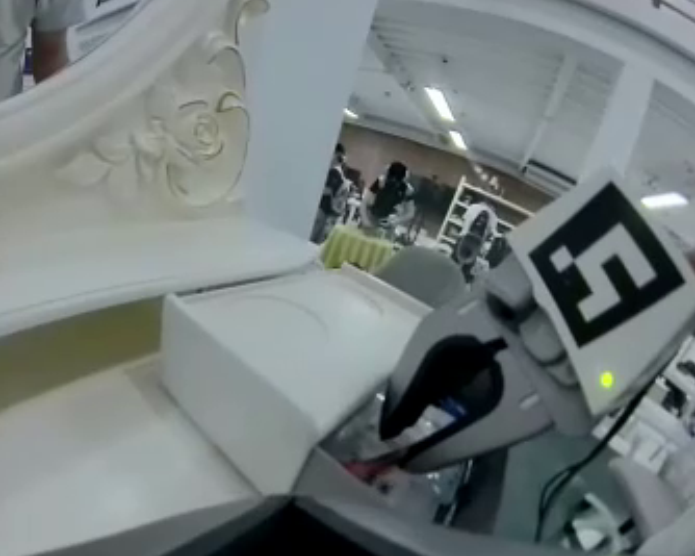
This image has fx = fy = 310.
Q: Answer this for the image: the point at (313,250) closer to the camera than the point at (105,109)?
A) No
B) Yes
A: A
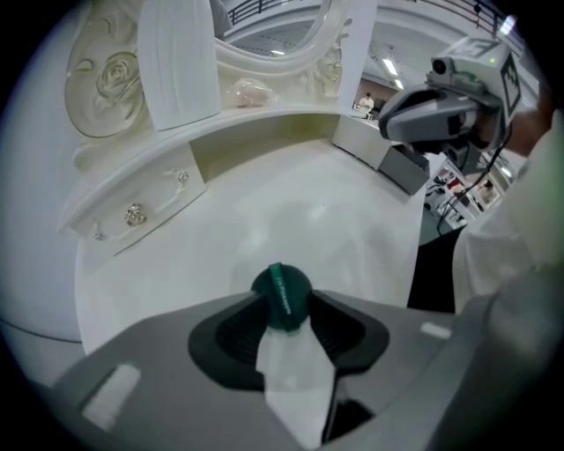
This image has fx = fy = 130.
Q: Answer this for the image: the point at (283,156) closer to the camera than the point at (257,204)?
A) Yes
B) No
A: B
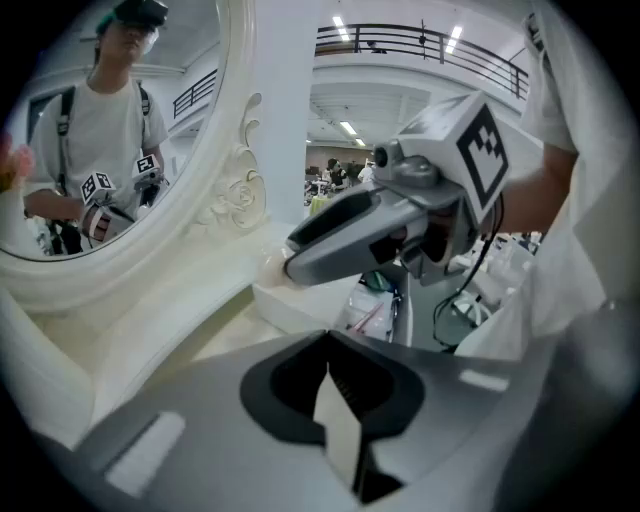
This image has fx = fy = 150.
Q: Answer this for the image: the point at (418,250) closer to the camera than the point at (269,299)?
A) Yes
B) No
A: A
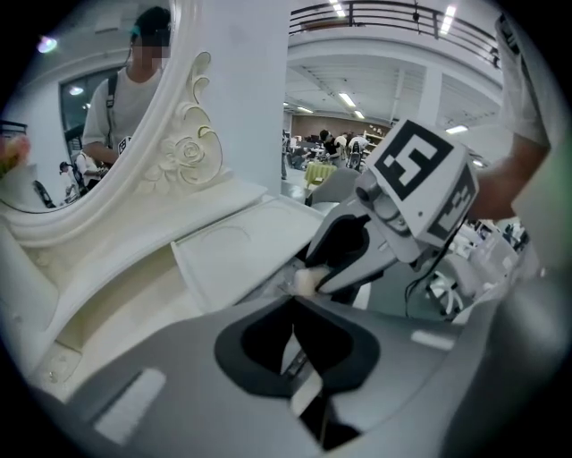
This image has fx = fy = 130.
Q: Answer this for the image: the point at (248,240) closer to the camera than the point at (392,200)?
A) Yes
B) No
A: B
